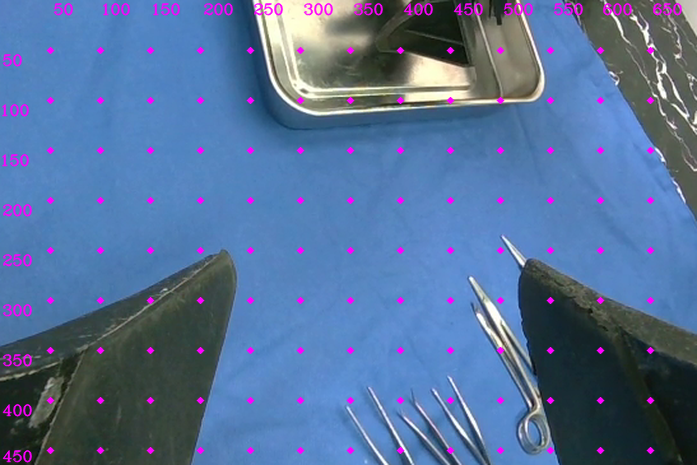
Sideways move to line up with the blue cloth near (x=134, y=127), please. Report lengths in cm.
14.9 left
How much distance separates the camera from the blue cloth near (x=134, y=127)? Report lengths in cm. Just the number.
30.4
